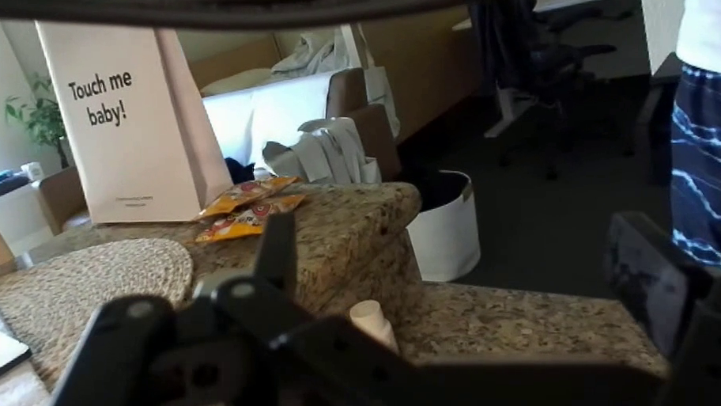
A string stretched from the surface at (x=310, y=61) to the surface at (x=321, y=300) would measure 337.6 centimeters.
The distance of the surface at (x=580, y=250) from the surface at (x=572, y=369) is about 227.0 centimeters.
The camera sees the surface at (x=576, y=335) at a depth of 48.0 centimeters.
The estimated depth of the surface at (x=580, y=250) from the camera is 221.7 centimeters.
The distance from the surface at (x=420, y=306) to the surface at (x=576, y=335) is 15.4 centimeters.
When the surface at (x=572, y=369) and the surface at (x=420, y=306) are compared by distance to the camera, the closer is the surface at (x=572, y=369).
